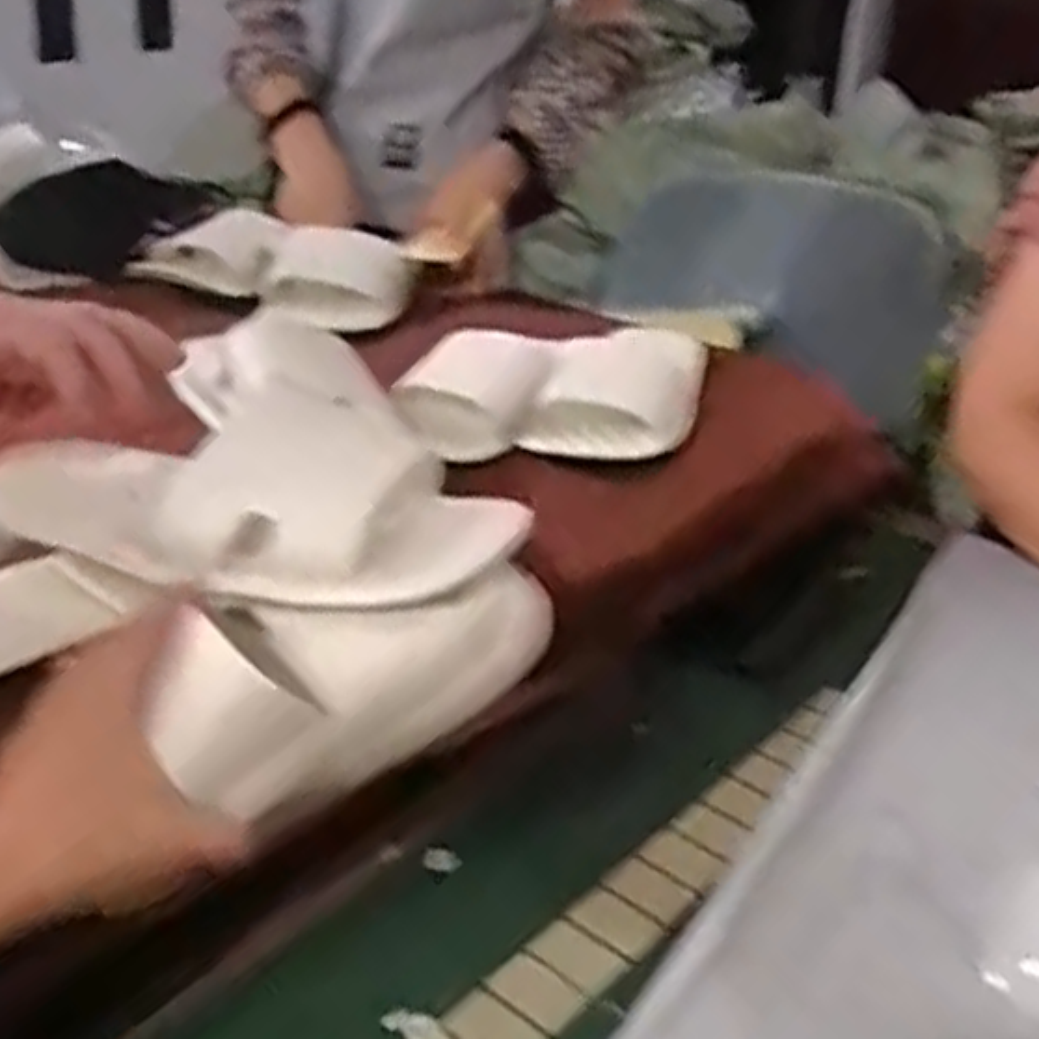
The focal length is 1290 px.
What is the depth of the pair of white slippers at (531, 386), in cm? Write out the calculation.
Endpoints: (390, 394), (701, 392)
True size ≈ 21.5 cm
Apparent size = sqrt((701 - 390)^2 + (394 - 392)^2) = 311 px
Distance from the camera = focal length * true size / apparent size = 1290 * 21.5 / 311 = 89.2 cm
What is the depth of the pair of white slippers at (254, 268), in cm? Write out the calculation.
Endpoints: (148, 244), (404, 313)
True size ≈ 23.4 cm
Apparent size = sqrt((404 - 148)^2 + (313 - 244)^2) = 265 px
Distance from the camera = focal length * true size / apparent size = 1290 * 23.4 / 265 = 113.9 cm
